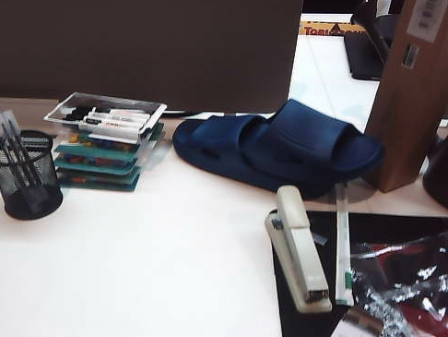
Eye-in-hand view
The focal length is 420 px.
Judging from the image, the stapler at pixel column 288, row 224 is about 5.9 inches long.
Of the stapler at pixel column 288, row 224 and the blue slipper at pixel column 311, row 150, the camera is farther from the blue slipper.
The distance between the lens and the box at pixel column 421, row 74 is 20.5 inches.
